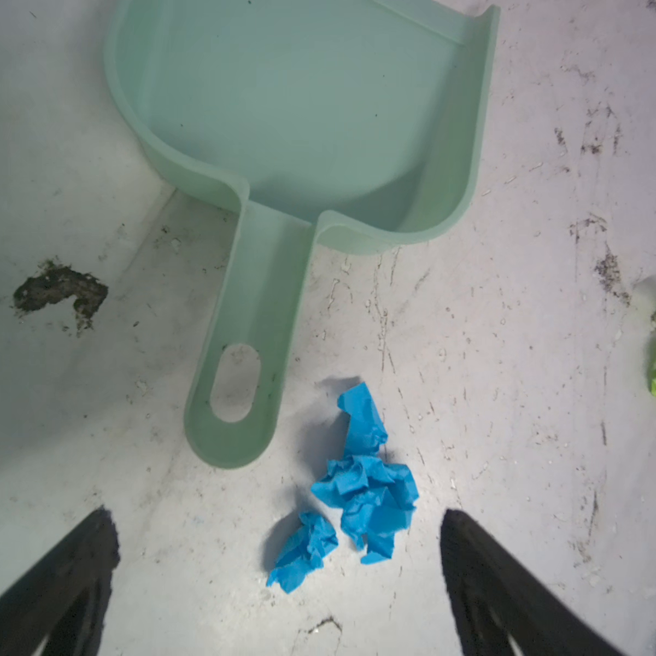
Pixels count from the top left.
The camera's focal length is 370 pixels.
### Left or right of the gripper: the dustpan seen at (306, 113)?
right

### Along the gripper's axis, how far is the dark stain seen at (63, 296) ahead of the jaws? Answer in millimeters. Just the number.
69

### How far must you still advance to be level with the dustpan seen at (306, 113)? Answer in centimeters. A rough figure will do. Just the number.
12

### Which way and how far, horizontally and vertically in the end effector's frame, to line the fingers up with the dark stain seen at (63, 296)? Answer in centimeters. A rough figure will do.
left by 8, then up by 3

